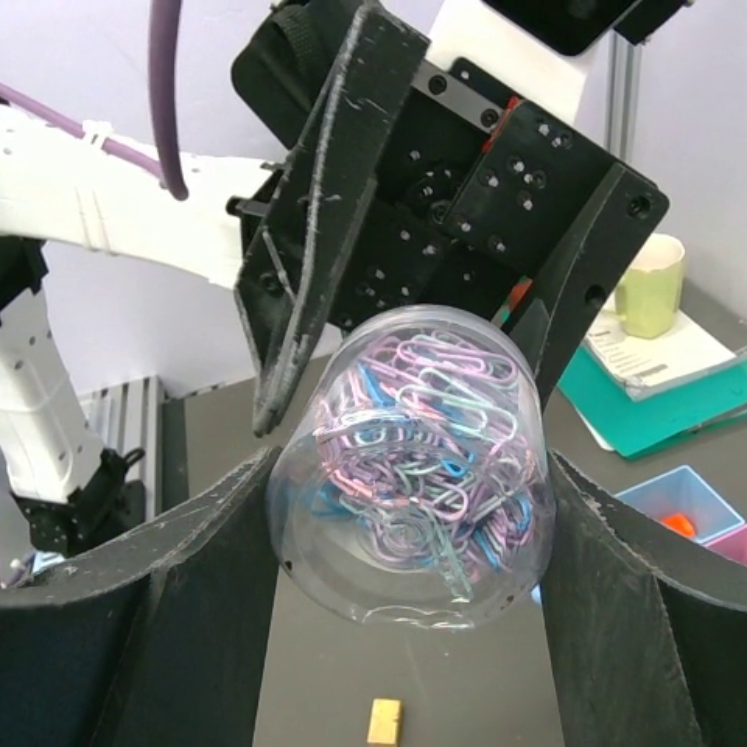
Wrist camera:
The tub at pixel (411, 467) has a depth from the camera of 112 millimeters.
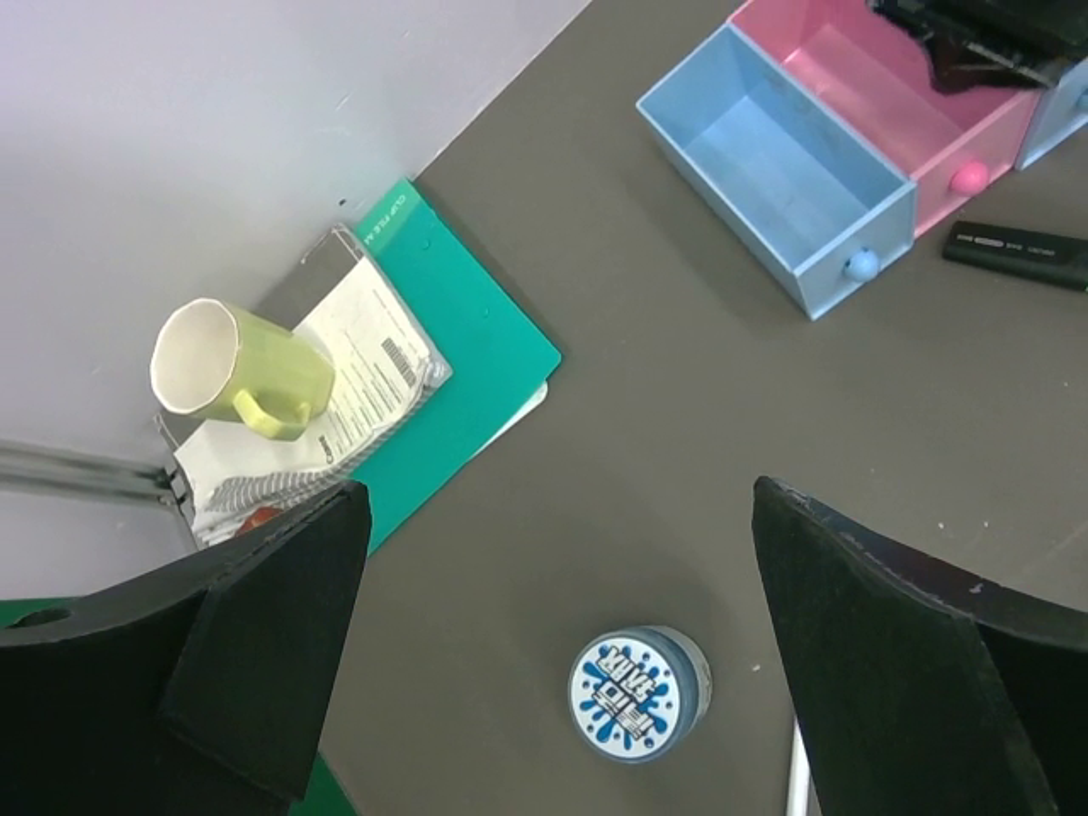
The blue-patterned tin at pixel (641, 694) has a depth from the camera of 337 millimeters.
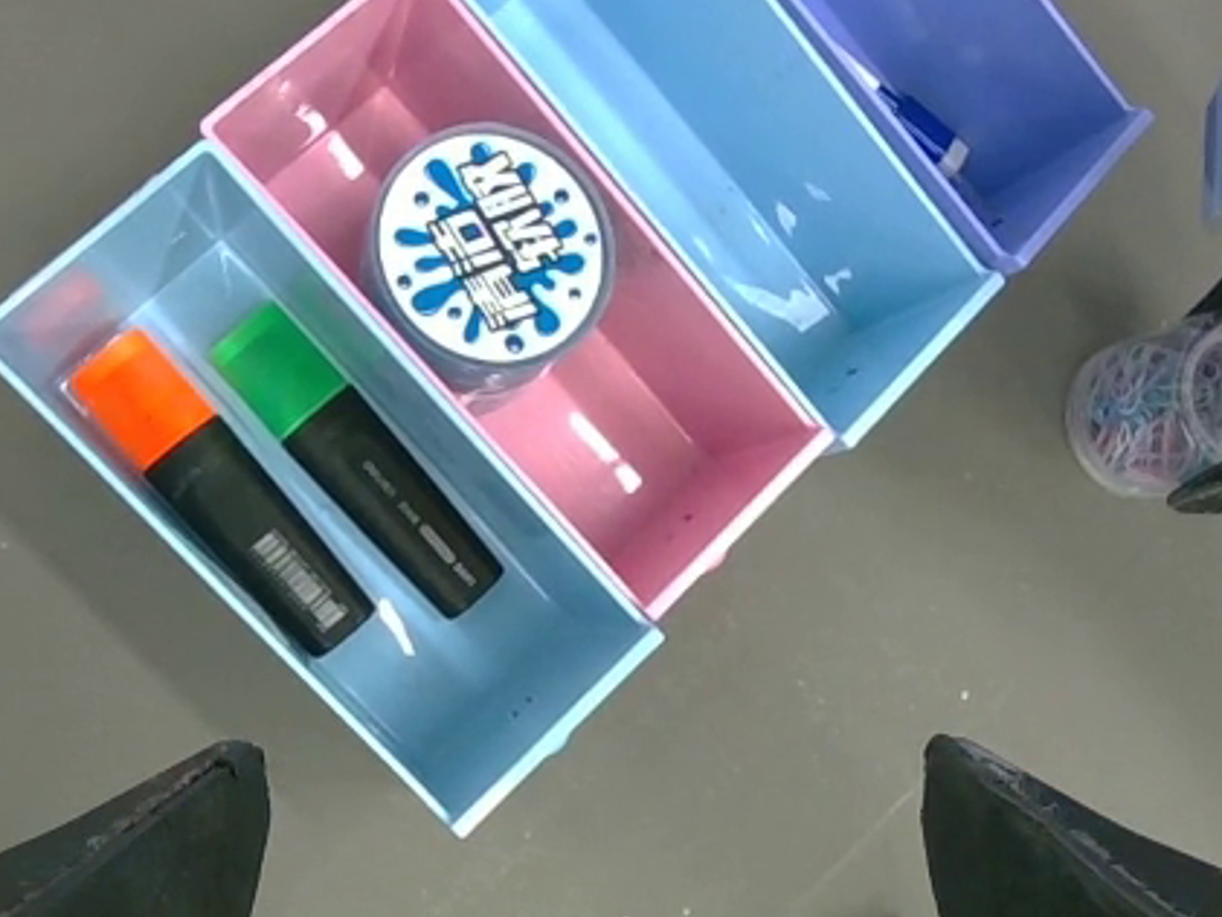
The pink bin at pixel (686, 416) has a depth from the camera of 366 millimeters.
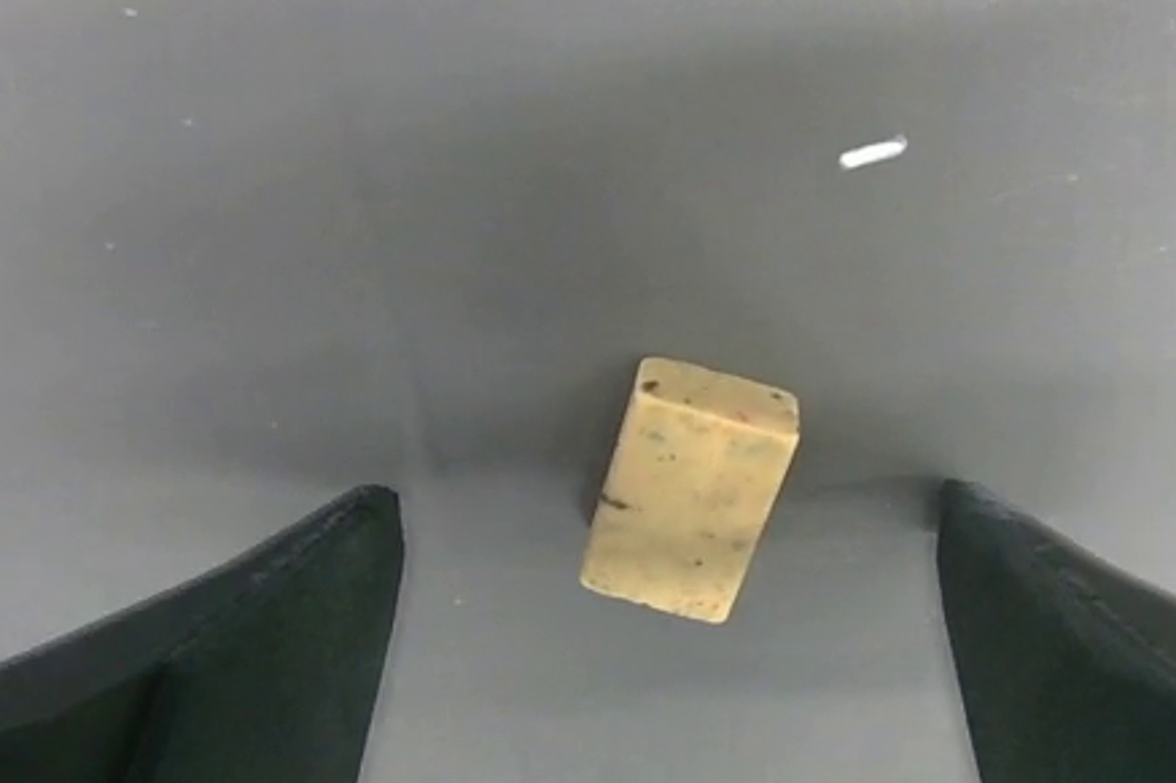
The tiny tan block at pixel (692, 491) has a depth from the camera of 139 millimeters.
